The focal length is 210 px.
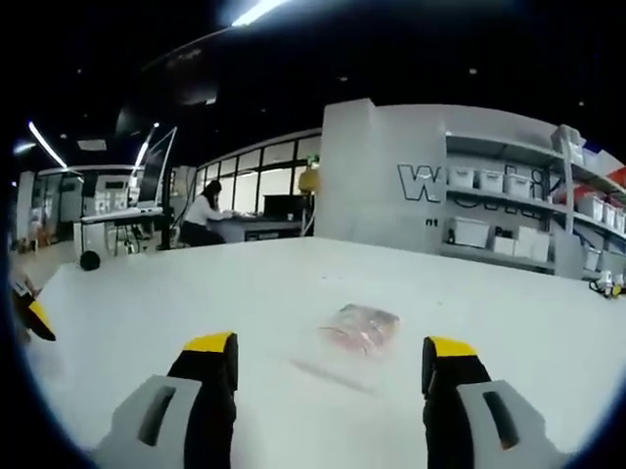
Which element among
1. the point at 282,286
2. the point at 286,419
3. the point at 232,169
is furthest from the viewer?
the point at 232,169

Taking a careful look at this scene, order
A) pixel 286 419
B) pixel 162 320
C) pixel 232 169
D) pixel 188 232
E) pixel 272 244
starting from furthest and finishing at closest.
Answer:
pixel 232 169
pixel 188 232
pixel 272 244
pixel 162 320
pixel 286 419

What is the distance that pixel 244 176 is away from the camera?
4.62m

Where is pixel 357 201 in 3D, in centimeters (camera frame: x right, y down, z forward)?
(42.5, -56.8, 266.7)

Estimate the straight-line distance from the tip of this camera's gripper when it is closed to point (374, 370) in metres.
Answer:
0.08

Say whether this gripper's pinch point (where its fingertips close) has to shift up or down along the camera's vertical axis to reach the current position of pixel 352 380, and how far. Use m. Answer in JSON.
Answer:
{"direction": "down", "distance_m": 0.063}

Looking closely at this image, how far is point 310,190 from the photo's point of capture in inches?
104.59

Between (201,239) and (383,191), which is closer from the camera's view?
(201,239)

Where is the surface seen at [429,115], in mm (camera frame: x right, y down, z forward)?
(1428, -1766, 2169)

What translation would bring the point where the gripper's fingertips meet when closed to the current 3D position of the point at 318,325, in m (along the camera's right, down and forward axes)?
(-0.020, 0.046, 0.120)

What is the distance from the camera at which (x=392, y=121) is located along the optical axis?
2.44 meters

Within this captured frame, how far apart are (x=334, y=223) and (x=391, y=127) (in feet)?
5.27

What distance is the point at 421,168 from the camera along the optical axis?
7.701ft

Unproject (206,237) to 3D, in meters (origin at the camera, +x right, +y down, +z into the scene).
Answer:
(-1.433, -0.087, 2.234)

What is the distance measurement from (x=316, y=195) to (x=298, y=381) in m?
2.84

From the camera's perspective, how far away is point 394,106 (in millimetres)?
2393

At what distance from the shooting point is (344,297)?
34.8 centimetres

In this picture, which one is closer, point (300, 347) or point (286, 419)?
point (286, 419)

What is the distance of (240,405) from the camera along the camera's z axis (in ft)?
0.36

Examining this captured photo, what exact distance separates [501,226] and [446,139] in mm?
1262

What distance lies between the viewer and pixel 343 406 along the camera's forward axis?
12.1 cm

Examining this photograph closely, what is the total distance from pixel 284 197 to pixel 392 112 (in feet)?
7.91

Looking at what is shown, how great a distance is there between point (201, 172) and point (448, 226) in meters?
6.17

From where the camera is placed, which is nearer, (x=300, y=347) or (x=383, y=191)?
(x=300, y=347)

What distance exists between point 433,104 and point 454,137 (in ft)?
3.36

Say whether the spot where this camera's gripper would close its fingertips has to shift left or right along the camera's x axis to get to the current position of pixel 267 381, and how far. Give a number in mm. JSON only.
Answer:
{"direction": "left", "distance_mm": 60}

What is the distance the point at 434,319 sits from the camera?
26.3 centimetres
